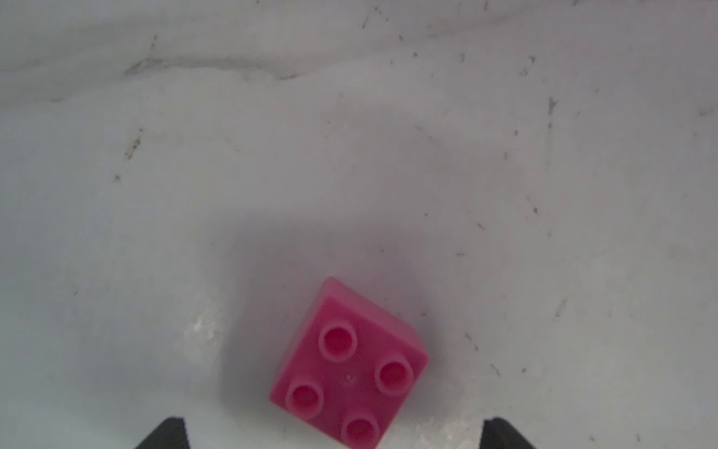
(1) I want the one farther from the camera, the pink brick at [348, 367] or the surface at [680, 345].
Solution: surface at [680, 345]
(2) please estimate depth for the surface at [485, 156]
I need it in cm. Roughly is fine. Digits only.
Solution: 11
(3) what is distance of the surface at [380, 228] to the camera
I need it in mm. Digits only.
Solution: 109
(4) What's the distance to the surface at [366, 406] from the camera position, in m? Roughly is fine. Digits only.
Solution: 0.09
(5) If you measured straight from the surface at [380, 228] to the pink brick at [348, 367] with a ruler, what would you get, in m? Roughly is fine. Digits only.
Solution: 0.04
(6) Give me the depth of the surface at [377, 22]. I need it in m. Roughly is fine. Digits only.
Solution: 0.10
